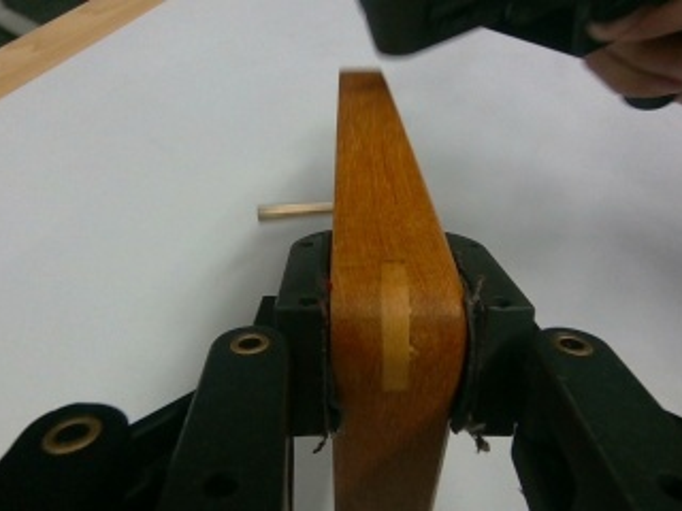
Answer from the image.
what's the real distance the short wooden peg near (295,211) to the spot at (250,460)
~254 mm.
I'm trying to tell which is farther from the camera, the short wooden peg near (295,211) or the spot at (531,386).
The short wooden peg near (295,211).
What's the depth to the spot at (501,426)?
~79 mm.
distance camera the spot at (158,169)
~313 mm.
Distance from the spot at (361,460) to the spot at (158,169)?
~279 mm.
